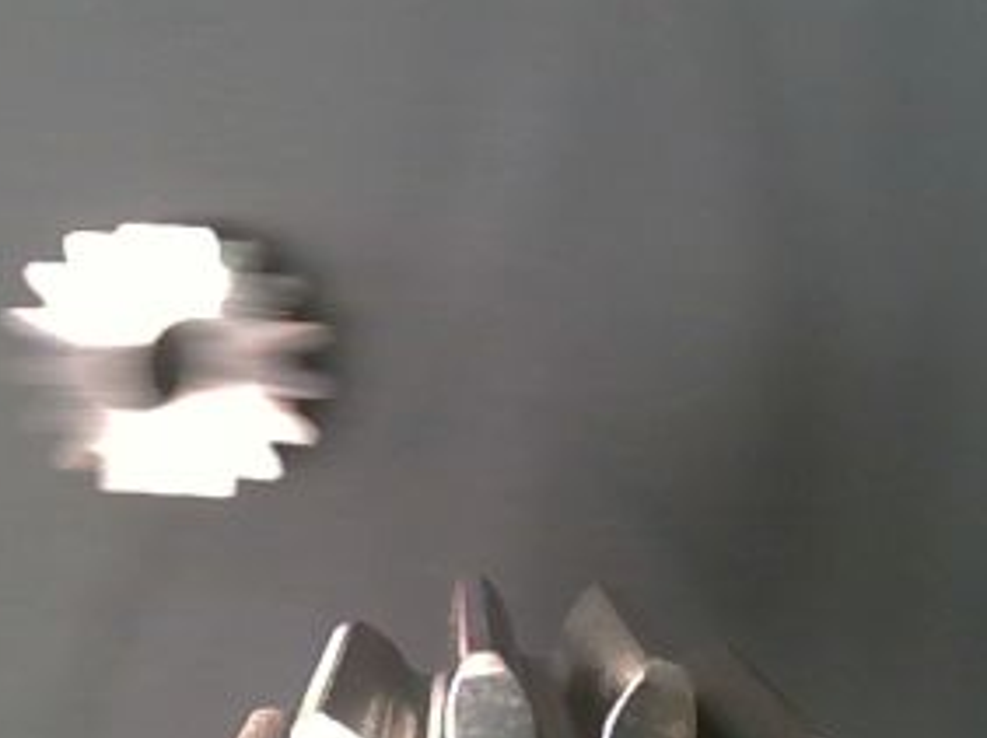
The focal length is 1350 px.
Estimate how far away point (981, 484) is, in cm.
23.3
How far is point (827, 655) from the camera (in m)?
0.243
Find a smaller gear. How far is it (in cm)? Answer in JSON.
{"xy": [187, 351], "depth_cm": 22.5}
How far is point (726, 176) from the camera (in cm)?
22.0
